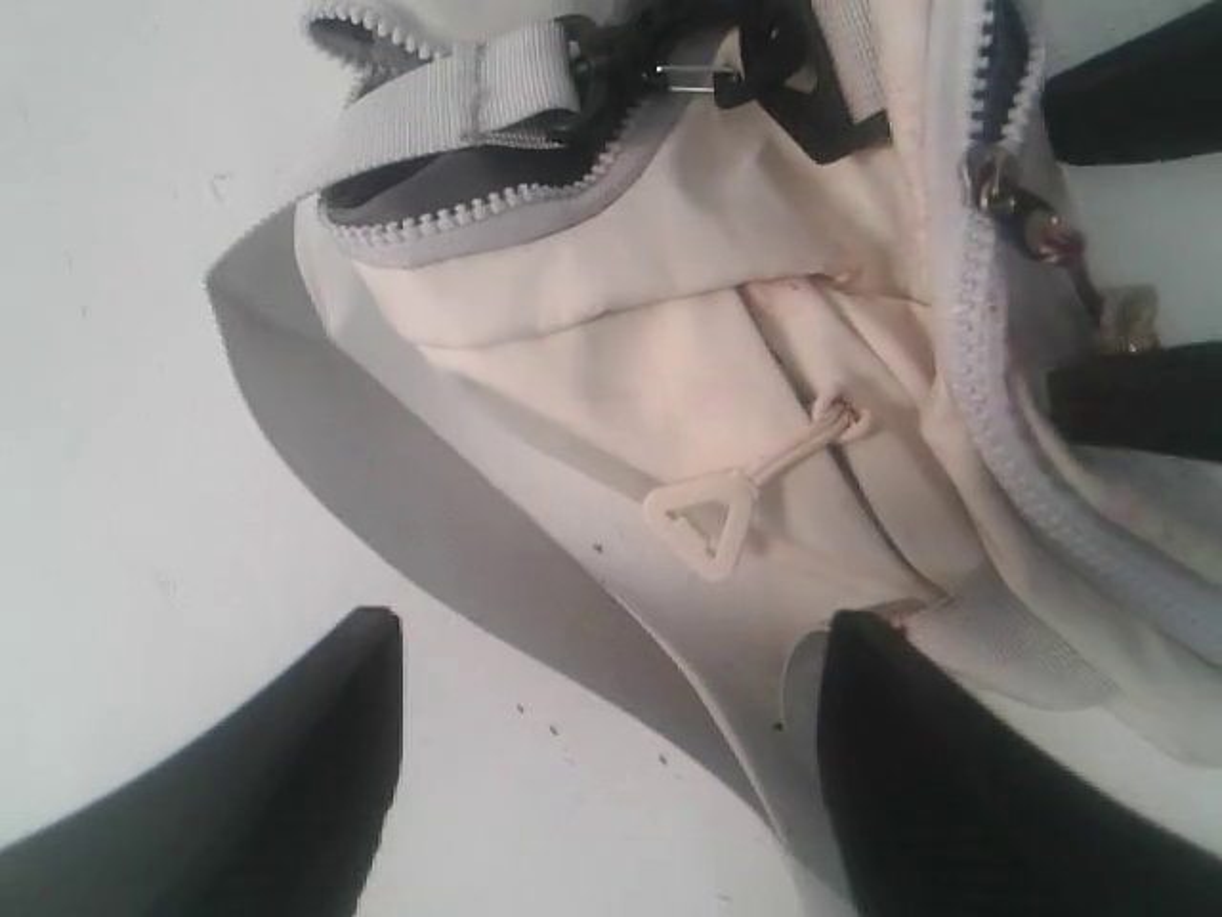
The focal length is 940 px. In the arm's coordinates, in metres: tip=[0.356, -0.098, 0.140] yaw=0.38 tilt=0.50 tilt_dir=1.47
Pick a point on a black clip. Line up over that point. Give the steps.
Black clip: at (764, 77)
Going straight down, the gripper lands at: (486, 576)
Offset right in the image ≈ 0.045 m
Offset up in the image ≈ 0.108 m
Image right, in the arm's axes = (cos(yaw), sin(yaw)) = (cos(0.38), sin(0.38)) = (0.929, 0.371)
Image up, in the arm's axes = (-sin(yaw), cos(yaw)) = (-0.371, 0.929)
Move = offset right × image right + offset up × image up = 0.045 × (0.929, 0.371) + 0.108 × (-0.371, 0.929) = (0.002, 0.117) m
Goal = tip + move = (0.356, -0.098) + (0.002, 0.117) = (0.358, 0.019) m
Distance to move = √(0.002² + 0.117²) = 0.117 m
Lined up already (within 0.02 m)? 0.117 ≥ 0.02, so no
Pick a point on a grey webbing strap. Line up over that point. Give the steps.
Grey webbing strap: at (421, 497)
Going straight down, the gripper lands at: (486, 576)
Offset right in the image ≈ -0.017 m
Offset up in the image ≈ 0.021 m
Image right, in the arm's axes = (cos(yaw), sin(yaw)) = (cos(0.38), sin(0.38)) = (0.929, 0.371)
Image up, in the arm's axes = (-sin(yaw), cos(yaw)) = (-0.371, 0.929)
Move = offset right × image right + offset up × image up = -0.017 × (0.929, 0.371) + 0.021 × (-0.371, 0.929) = (-0.024, 0.013) m
Goal = tip + move = (0.356, -0.098) + (-0.024, 0.013) = (0.332, -0.085) m
Distance to move = √((-0.024)² + 0.013²) = 0.027 m
Lined up already (within 0.02 m)? 0.027 ≥ 0.02, so no
